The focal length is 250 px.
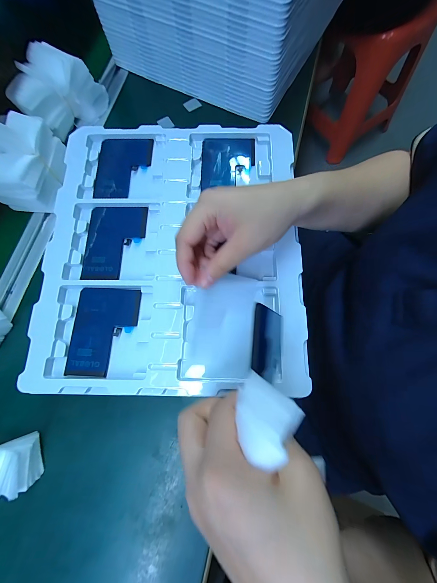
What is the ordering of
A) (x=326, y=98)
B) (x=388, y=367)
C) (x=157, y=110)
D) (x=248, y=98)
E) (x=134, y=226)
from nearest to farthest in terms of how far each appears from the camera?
(x=388, y=367) < (x=134, y=226) < (x=248, y=98) < (x=157, y=110) < (x=326, y=98)

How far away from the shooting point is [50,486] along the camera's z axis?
0.27m

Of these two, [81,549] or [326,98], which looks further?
[326,98]

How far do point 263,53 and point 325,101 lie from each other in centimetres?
128.0

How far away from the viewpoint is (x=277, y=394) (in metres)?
0.16

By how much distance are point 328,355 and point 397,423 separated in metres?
0.14

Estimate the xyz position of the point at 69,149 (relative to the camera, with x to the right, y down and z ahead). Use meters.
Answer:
(-0.187, -0.179, 0.315)

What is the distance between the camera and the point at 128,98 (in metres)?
0.46

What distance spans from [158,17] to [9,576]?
25.78 inches

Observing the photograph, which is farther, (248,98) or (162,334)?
(248,98)

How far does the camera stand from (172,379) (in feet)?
0.79

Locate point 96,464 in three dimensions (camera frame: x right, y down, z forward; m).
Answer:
(-0.131, 0.186, 0.270)

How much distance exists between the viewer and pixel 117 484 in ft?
0.86

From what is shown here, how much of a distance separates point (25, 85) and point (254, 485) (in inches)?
19.55

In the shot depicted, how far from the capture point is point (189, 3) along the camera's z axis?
294mm

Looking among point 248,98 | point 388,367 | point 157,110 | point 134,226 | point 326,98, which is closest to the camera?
point 388,367

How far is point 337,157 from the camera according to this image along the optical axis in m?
1.22

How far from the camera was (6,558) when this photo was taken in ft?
0.83

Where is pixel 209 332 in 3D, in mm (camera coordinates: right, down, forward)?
(-9, 43, 260)

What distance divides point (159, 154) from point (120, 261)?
0.15 metres

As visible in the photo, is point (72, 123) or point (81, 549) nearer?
point (81, 549)

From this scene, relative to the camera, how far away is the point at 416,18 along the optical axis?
77.1 cm

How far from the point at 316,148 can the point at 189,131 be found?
3.549ft
